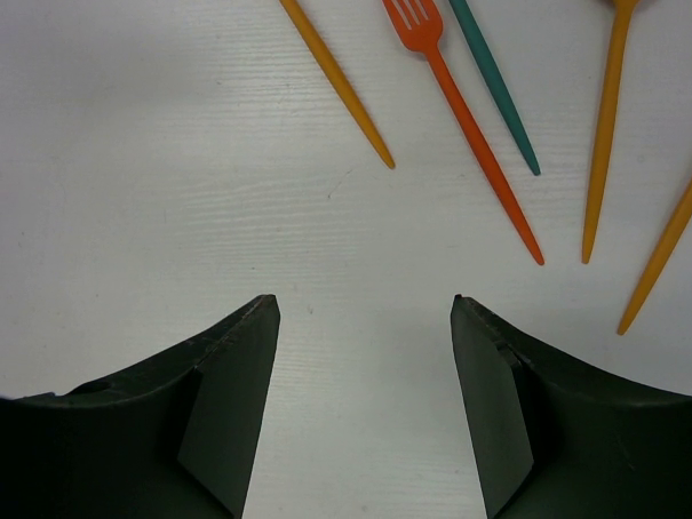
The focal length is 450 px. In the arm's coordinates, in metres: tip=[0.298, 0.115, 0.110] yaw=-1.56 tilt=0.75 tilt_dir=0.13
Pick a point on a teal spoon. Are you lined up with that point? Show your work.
Teal spoon: at (476, 41)
Going straight down, the gripper lands at: (386, 257)
Offset right in the image ≈ 0.047 m
Offset up in the image ≈ 0.114 m
Image right, in the arm's axes = (cos(yaw), sin(yaw)) = (cos(-1.56), sin(-1.56)) = (0.011, -1.000)
Image up, in the arm's axes = (-sin(yaw), cos(yaw)) = (1.000, 0.011)
Move = offset right × image right + offset up × image up = 0.047 × (0.011, -1.000) + 0.114 × (1.000, 0.011) = (0.115, -0.046) m
Target = tip + move = (0.298, 0.115) + (0.115, -0.046) = (0.413, 0.069) m
Length of the move = √(0.115² + (-0.046)²) = 0.124 m
Lined up (within 0.02 m)? 0.124 ≥ 0.02, so no
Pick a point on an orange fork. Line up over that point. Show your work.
Orange fork: at (418, 26)
Going straight down, the gripper lands at: (386, 257)
Offset right in the image ≈ 0.017 m
Offset up in the image ≈ 0.122 m
Image right, in the arm's axes = (cos(yaw), sin(yaw)) = (cos(-1.56), sin(-1.56)) = (0.011, -1.000)
Image up, in the arm's axes = (-sin(yaw), cos(yaw)) = (1.000, 0.011)
Move = offset right × image right + offset up × image up = 0.017 × (0.011, -1.000) + 0.122 × (1.000, 0.011) = (0.122, -0.016) m
Target = tip + move = (0.298, 0.115) + (0.122, -0.016) = (0.420, 0.099) m
Length of the move = √(0.122² + (-0.016)²) = 0.123 m
Lined up already (within 0.02 m)? 0.123 ≥ 0.02, so no
